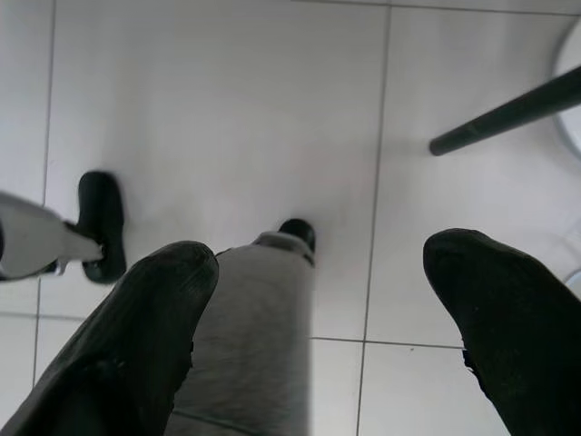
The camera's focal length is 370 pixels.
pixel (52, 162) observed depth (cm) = 59.8
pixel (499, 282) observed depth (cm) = 7.2
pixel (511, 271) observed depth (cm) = 7.2
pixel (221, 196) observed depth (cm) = 59.4
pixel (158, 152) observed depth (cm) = 59.4
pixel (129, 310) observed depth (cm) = 6.6
